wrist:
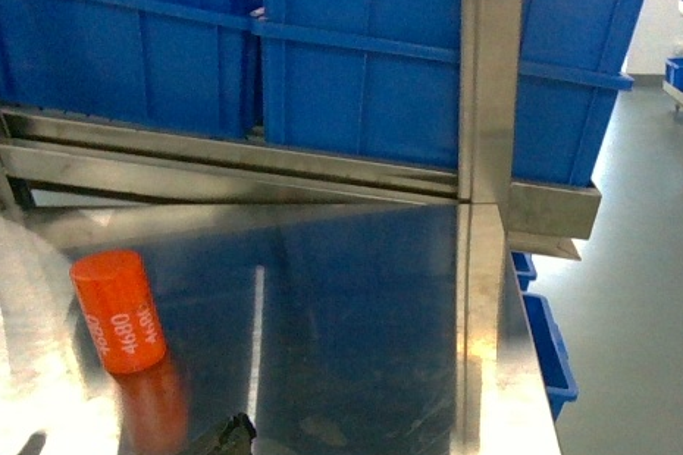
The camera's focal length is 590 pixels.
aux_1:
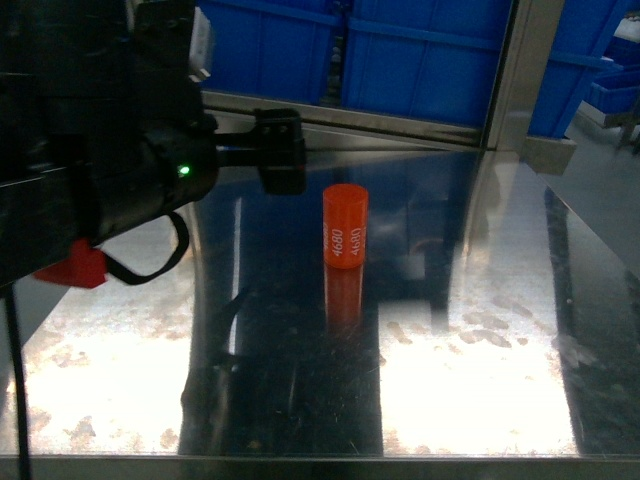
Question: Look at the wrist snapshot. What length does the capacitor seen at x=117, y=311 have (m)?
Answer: 0.09

